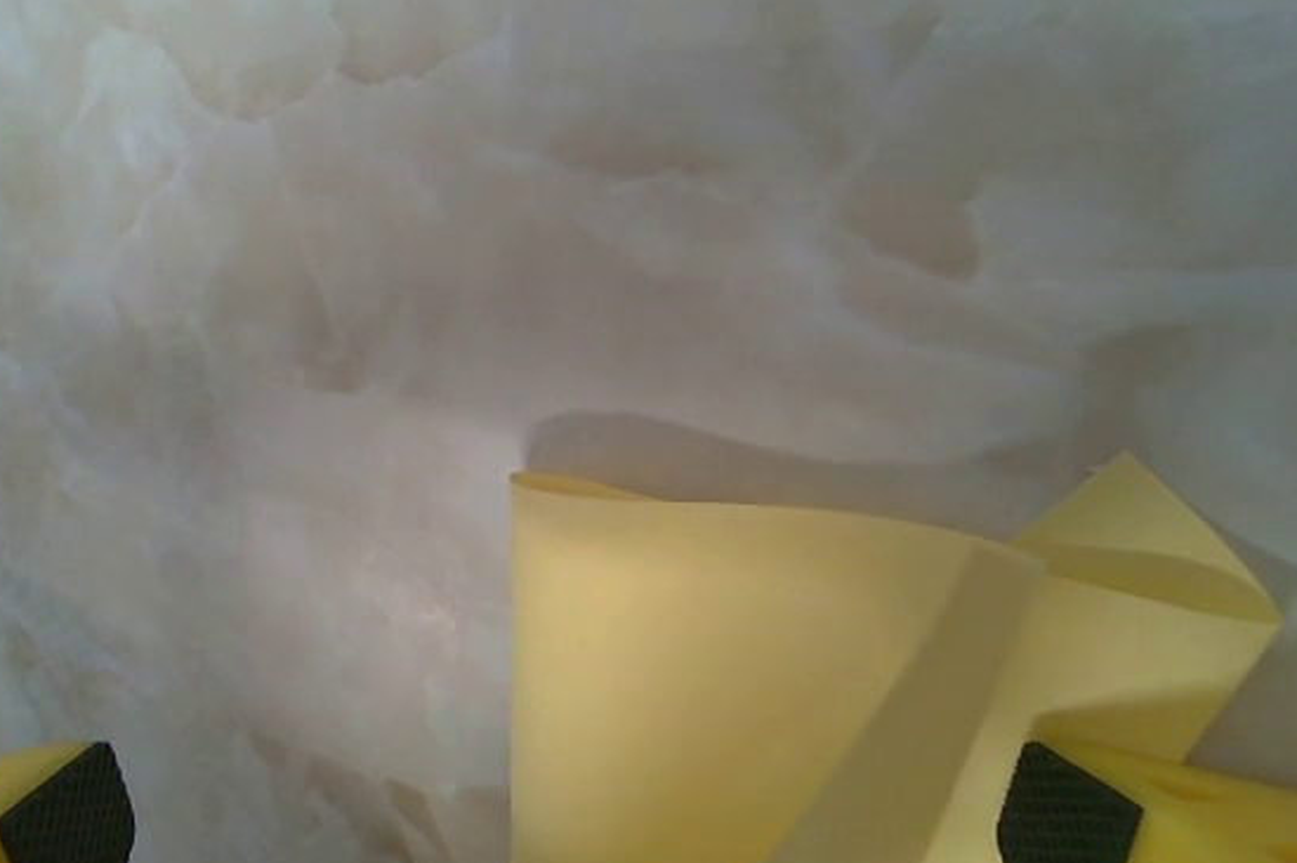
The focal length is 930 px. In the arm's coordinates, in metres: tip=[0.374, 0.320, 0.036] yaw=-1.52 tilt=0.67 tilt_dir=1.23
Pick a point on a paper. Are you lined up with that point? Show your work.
Paper: pixel (774, 715)
Spot straight below the gripper: (678, 703)
Error right in the picture ≈ 0.012 m
Error up in the picture ≈ 0.001 m
Picture right, in the arm's axes = (cos(yaw), sin(yaw)) = (cos(-1.52), sin(-1.52)) = (0.051, -0.999)
Picture up, in the arm's axes = (-sin(yaw), cos(yaw)) = (0.999, 0.051)
Move = error right × picture right + error up × picture up = 0.012 × (0.051, -0.999) + 0.001 × (0.999, 0.051) = (0.002, -0.012) m
New position = tip + move = (0.374, 0.320) + (0.002, -0.012) = (0.376, 0.308) m
Distance to move = √(0.002² + (-0.012)²) = 0.012 m
Lined up (within 0.02 m)? 0.012 < 0.02, so yes
